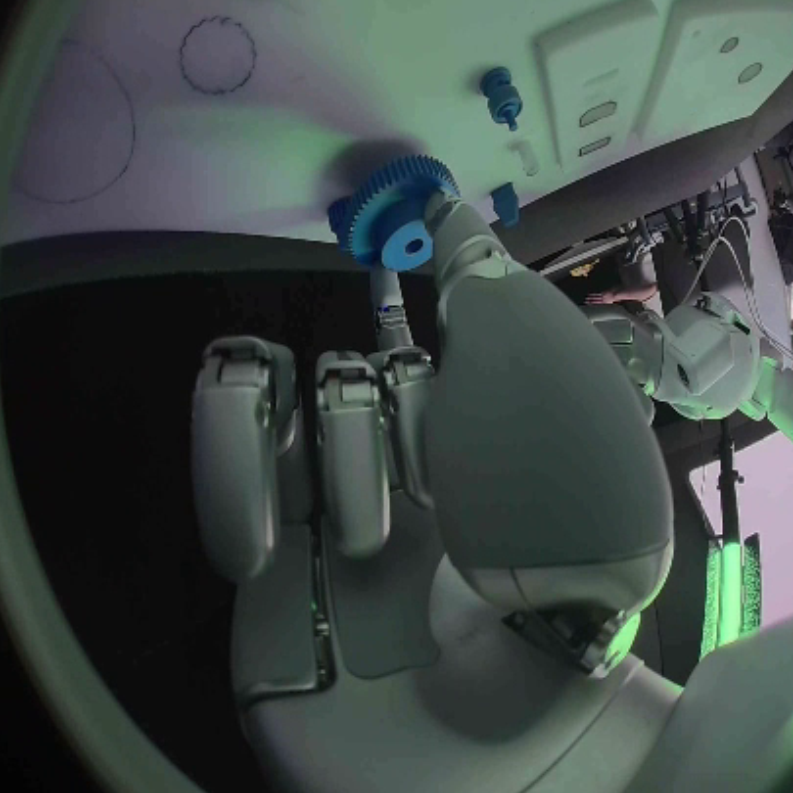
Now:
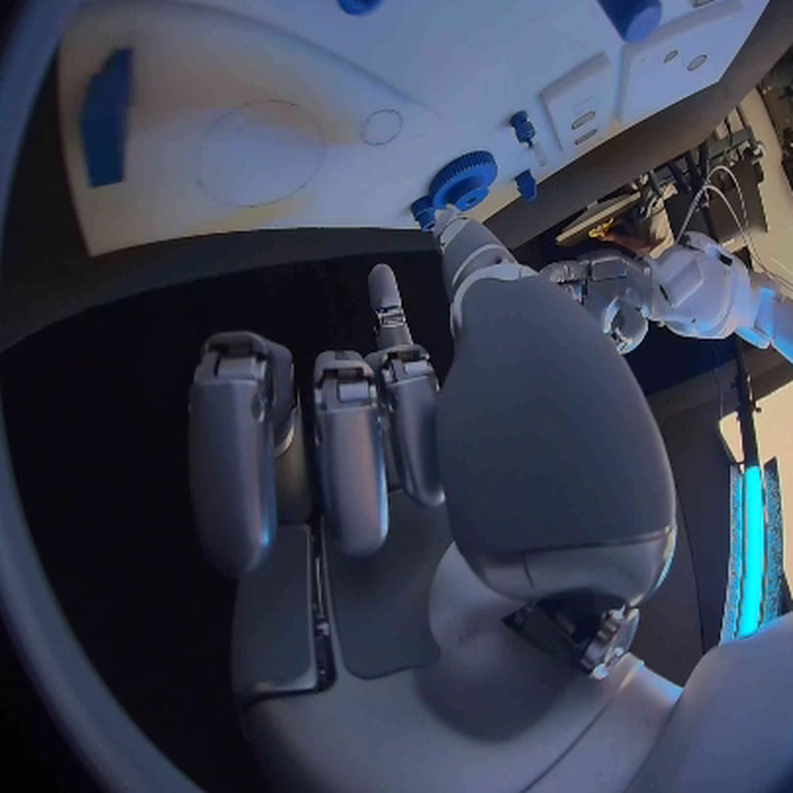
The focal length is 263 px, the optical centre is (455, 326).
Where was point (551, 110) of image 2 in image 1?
[551, 77]
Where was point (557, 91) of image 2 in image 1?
[564, 39]
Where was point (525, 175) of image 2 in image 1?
[506, 189]
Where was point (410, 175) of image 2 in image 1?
[310, 159]
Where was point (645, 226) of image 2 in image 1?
[631, 272]
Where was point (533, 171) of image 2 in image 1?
[517, 185]
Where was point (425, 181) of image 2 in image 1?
[343, 172]
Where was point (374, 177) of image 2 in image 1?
[246, 157]
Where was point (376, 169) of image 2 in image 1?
[244, 143]
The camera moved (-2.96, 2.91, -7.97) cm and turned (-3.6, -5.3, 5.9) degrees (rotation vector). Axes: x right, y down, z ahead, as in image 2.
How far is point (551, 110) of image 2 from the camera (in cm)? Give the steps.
Same point in image 1: (551, 77)
Lens distortion: too large to triangulate
Depth by eye ≈ 16.0 cm
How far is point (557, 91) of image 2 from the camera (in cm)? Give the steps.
Same point in image 1: (564, 39)
Lens distortion: too large to triangulate
Depth by eye ≈ 14.4 cm
